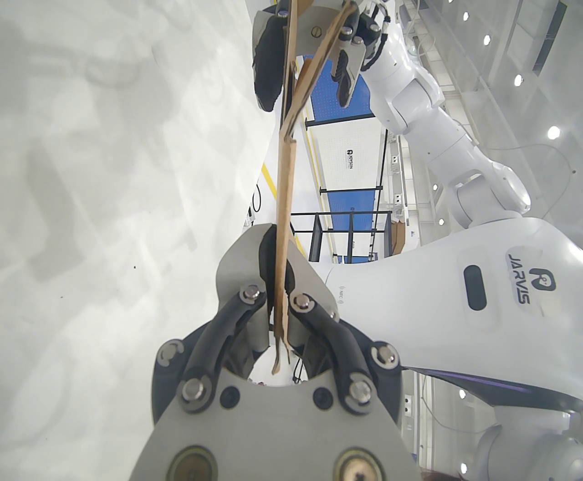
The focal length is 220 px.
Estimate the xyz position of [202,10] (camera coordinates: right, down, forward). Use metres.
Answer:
(-0.114, -0.353, 0.302)

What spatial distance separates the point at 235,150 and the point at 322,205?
3718mm

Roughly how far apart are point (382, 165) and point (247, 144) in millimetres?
3496

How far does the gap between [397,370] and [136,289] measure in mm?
254

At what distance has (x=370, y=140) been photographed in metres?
3.10

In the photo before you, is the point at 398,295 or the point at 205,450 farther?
the point at 398,295

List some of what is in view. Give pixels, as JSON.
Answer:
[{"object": "thin cardboard", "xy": [285, 181]}]

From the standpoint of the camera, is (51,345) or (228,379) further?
(51,345)

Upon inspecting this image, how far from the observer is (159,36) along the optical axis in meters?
0.24

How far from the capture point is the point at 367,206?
3.80m

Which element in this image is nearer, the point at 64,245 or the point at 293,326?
the point at 293,326

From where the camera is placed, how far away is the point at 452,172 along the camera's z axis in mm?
419

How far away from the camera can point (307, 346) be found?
0.09 m

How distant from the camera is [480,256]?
31.9 cm

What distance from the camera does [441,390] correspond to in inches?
153.11

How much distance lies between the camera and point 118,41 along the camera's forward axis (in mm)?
194

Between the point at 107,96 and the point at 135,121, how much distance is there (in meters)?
0.03

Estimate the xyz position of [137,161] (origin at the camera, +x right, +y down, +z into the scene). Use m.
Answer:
(-0.151, -0.089, 0.229)
